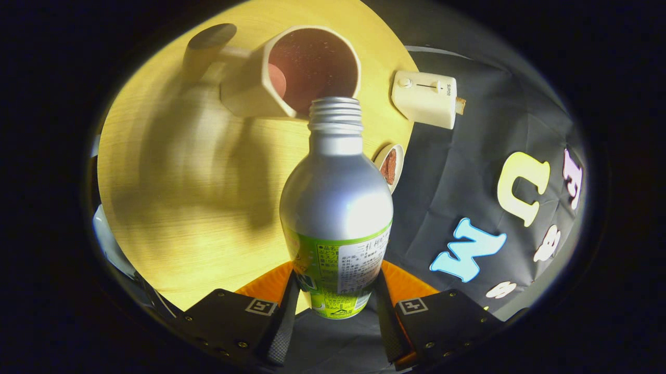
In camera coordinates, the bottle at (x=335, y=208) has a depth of 7.3 cm.
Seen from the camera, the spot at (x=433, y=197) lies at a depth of 65.9 cm.
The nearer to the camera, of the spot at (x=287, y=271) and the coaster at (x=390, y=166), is the spot at (x=287, y=271).
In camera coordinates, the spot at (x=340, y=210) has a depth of 7.3 cm.
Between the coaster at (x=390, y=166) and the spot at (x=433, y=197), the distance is 32.9 cm.
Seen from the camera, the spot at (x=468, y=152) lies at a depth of 55.1 cm.
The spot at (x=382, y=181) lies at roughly 8.6 cm from the camera.
